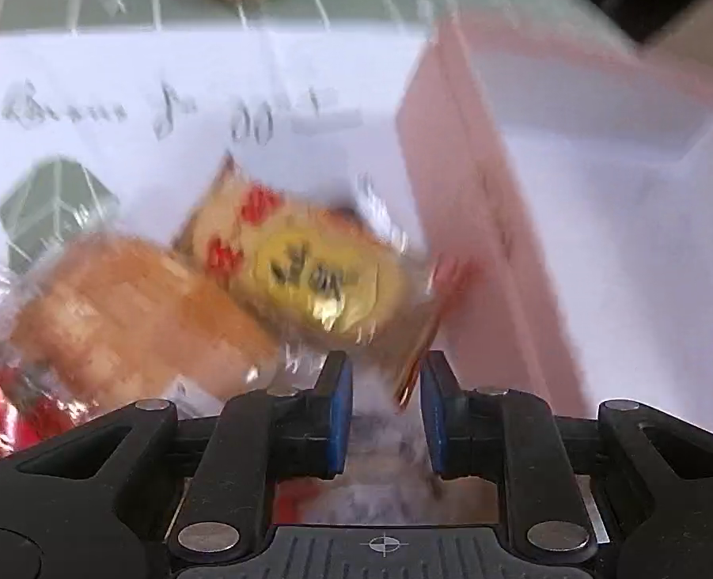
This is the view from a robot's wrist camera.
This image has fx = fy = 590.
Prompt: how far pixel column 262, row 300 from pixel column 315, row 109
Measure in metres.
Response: 0.124

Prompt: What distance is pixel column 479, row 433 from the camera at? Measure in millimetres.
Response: 99

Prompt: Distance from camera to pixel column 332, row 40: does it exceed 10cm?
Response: Yep.

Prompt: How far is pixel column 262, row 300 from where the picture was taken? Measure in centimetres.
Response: 18.8

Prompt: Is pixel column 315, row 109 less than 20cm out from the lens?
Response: Nope.

